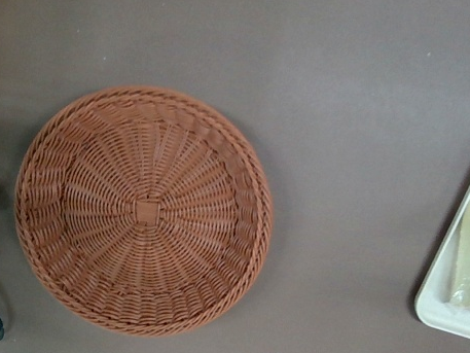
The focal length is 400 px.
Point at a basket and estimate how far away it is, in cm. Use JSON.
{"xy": [144, 198], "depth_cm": 48.9}
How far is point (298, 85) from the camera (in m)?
0.46
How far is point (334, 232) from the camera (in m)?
0.50
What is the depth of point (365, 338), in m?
0.54
